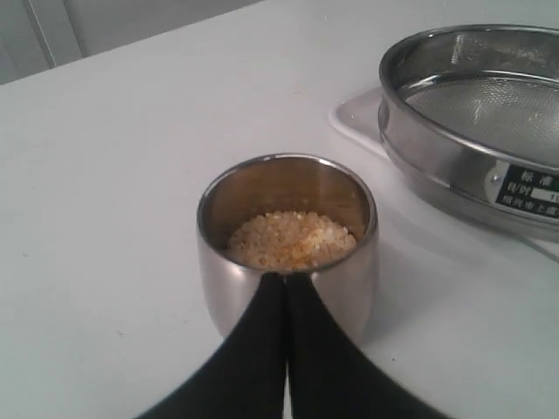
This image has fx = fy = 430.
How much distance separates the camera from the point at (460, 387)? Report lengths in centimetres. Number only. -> 18.4
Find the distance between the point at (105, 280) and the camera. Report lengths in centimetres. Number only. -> 23.4
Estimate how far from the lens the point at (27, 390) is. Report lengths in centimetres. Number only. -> 18.9
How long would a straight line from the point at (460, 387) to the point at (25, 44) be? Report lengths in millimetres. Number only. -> 916
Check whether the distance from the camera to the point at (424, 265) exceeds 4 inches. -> yes
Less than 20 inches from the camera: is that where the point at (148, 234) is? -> yes
